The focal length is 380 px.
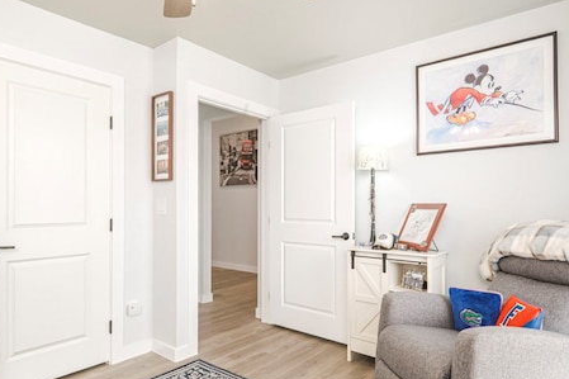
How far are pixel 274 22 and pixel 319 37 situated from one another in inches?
16.3

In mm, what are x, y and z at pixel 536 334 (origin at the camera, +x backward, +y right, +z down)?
(-1515, 1037, 597)

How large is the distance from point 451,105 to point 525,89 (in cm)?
46

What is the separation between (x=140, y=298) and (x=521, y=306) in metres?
2.57

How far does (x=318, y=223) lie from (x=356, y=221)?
1.08 ft

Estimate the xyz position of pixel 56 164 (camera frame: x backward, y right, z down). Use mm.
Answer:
(-2554, -1519, -161)

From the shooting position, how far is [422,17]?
104 inches

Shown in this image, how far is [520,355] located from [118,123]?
2833mm

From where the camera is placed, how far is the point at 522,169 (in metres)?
2.52

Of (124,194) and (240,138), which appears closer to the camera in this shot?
(124,194)

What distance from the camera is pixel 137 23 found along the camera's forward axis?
273cm

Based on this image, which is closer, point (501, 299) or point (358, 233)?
point (501, 299)

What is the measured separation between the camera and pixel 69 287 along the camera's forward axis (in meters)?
2.56

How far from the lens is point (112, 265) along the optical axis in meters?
2.77

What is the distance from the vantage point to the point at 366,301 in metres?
2.79

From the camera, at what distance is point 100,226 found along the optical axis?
8.98 ft

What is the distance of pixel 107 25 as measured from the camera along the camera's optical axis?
9.08 ft

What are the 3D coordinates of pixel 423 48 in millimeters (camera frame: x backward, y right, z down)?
(-2990, 1069, -1067)

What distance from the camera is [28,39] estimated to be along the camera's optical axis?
2.48 m

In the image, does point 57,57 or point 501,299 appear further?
point 57,57

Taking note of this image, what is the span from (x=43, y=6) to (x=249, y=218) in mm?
4219

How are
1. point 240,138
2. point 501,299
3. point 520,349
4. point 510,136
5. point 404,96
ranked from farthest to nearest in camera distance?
point 240,138 → point 404,96 → point 510,136 → point 501,299 → point 520,349

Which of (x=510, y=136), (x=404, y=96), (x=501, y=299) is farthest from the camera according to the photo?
(x=404, y=96)
